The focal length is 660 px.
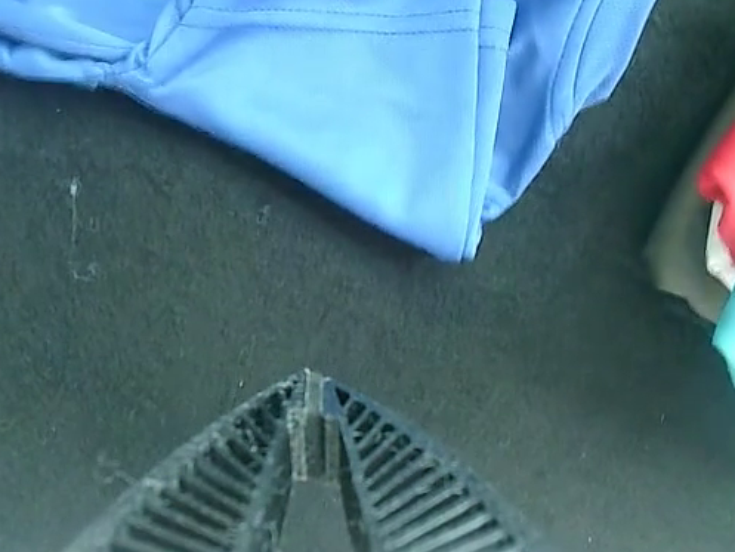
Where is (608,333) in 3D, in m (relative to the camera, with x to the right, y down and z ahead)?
(0.102, 0.025, 0.283)

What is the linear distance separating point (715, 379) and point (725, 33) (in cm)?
14.4

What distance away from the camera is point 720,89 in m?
0.278

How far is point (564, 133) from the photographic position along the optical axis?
0.273 metres

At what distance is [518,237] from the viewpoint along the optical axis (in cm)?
27.6

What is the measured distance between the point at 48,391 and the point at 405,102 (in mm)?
181

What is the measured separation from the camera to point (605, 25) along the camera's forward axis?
0.268 metres

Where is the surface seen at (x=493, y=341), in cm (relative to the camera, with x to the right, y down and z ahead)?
(5.3, 2.7, 27.9)

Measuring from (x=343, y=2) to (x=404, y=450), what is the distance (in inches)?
7.96

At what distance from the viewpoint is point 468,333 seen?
0.910 feet

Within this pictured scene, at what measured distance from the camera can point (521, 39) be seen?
0.266 meters

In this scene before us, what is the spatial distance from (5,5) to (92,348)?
13.0 cm

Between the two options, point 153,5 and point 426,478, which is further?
point 153,5

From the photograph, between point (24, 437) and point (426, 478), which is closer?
point (426, 478)

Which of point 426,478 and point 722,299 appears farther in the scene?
point 722,299

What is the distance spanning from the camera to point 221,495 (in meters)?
0.096

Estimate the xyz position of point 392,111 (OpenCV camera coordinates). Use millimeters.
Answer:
(10, -64, 261)

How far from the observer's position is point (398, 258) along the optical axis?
0.272 meters

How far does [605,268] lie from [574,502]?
10.2 cm

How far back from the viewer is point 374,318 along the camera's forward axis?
0.273 metres

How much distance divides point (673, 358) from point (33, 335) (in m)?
0.264
